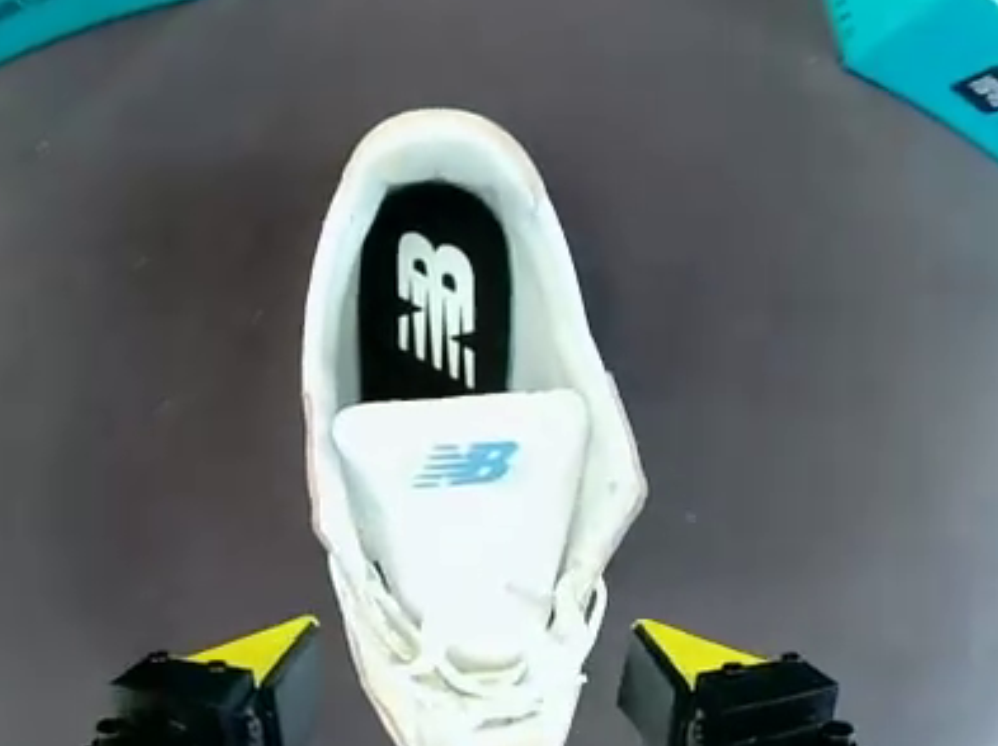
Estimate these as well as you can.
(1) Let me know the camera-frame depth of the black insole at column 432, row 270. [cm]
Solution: Roughly 20 cm.
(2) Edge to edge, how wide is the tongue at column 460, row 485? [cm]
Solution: That'd be about 6 cm.
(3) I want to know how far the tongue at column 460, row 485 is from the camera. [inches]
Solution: I'd estimate 6 in.
